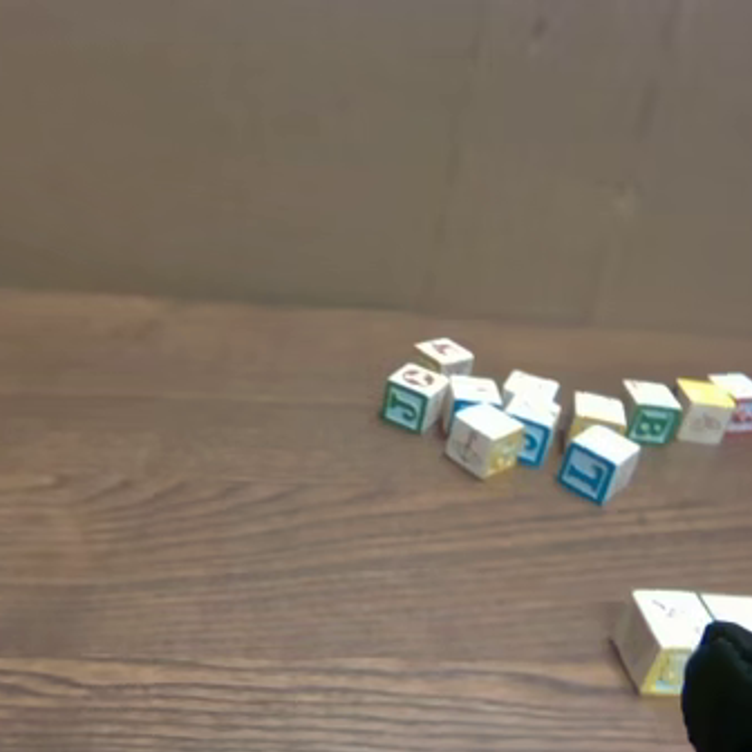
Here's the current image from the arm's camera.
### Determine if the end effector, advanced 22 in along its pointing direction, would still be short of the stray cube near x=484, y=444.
No

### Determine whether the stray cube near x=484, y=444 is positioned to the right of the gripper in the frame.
Yes

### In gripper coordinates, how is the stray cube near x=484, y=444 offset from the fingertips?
4.1 in right, 5.1 in down and 11.5 in forward

